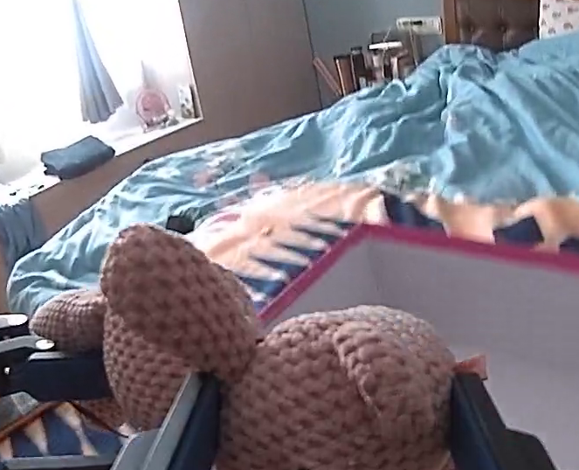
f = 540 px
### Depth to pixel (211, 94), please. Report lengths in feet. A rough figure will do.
8 feet

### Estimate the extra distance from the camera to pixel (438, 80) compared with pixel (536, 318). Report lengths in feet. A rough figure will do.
4 feet

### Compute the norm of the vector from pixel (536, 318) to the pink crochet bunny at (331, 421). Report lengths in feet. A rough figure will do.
1 foot

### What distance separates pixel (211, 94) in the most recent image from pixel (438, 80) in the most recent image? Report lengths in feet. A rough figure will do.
4 feet

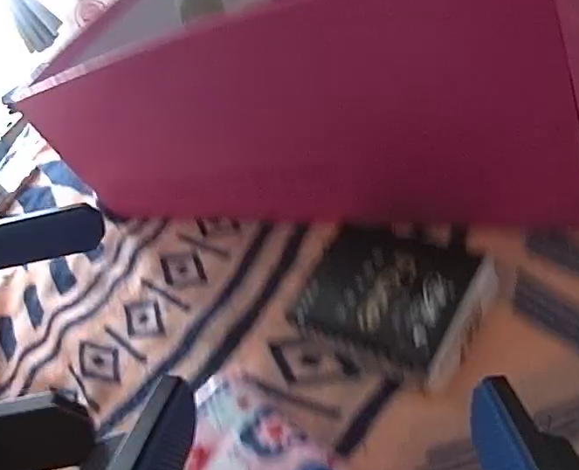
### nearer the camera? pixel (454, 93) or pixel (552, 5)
pixel (552, 5)

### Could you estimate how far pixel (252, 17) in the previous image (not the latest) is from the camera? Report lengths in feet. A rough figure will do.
9 feet

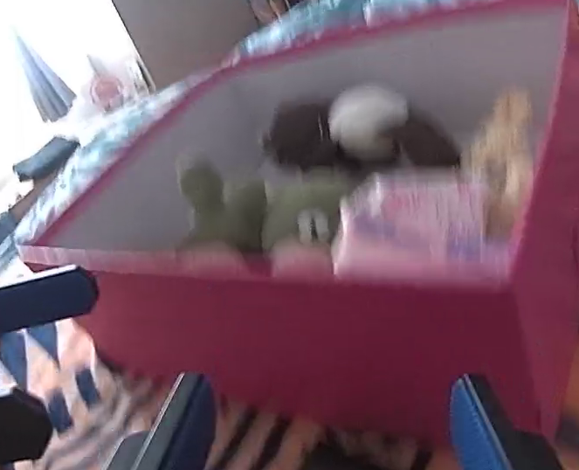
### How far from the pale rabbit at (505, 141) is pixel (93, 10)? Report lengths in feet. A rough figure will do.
9 feet

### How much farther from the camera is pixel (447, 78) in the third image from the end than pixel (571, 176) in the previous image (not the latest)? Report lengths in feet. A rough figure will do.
5 feet

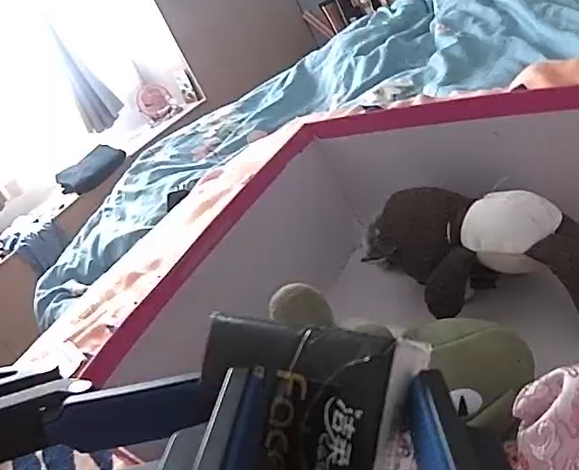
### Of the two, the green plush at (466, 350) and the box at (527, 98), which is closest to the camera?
the green plush

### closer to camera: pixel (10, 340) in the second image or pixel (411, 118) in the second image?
pixel (411, 118) in the second image

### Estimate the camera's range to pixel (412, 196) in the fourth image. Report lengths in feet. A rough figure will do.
1 foot

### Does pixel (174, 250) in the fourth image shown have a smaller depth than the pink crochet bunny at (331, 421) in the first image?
no

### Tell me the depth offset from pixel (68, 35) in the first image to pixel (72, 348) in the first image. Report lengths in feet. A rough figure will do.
-7 feet

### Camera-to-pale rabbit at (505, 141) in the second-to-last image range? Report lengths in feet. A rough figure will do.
1 foot

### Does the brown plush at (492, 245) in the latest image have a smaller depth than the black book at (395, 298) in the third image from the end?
no

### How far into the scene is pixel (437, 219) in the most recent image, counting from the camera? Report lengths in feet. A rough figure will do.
1 foot

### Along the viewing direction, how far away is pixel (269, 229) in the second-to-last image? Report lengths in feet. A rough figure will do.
1 foot

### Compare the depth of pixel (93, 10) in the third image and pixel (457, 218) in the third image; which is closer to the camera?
pixel (457, 218) in the third image

